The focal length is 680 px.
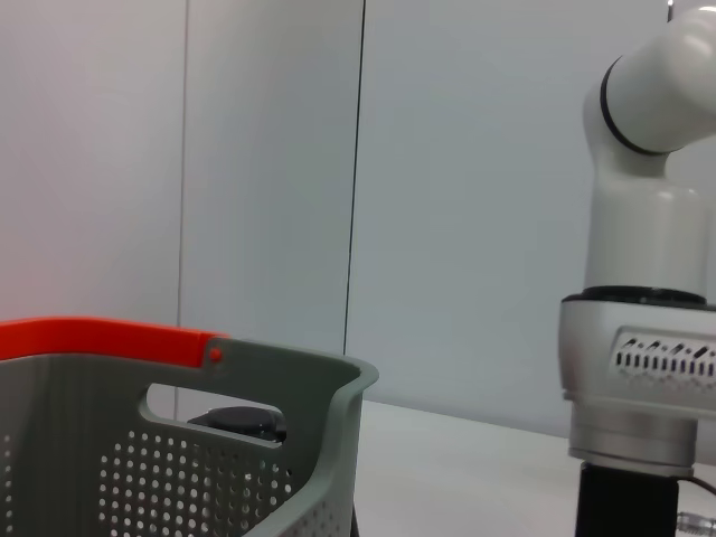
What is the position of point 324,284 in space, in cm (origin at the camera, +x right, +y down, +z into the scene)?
(-3.4, 1.6, 90.6)

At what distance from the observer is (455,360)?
35.93 inches

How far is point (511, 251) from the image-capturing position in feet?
2.88

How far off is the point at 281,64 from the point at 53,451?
0.48 meters

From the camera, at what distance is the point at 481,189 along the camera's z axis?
2.913ft

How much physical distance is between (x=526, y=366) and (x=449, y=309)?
0.12 meters

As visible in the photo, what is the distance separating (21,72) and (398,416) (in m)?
0.60

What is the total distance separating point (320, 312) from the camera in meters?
0.90

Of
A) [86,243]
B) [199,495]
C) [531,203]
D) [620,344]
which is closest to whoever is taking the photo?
[620,344]

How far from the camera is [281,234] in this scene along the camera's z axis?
2.593ft

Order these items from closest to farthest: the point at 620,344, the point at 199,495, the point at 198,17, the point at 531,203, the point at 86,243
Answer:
1. the point at 620,344
2. the point at 199,495
3. the point at 86,243
4. the point at 198,17
5. the point at 531,203

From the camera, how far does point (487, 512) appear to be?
0.62 m

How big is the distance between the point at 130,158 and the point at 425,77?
47.6 centimetres

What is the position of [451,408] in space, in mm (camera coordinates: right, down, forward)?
(136, 183, 917)

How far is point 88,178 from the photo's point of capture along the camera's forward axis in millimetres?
523

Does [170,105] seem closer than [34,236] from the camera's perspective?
No

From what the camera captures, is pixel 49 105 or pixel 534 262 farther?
pixel 534 262

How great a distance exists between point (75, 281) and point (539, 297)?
0.57 metres

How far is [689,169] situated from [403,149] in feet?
1.14

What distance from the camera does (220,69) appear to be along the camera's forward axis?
0.66m

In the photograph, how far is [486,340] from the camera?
0.90m

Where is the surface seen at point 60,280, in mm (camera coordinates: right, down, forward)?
(-213, 5, 506)

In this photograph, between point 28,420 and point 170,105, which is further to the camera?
point 170,105
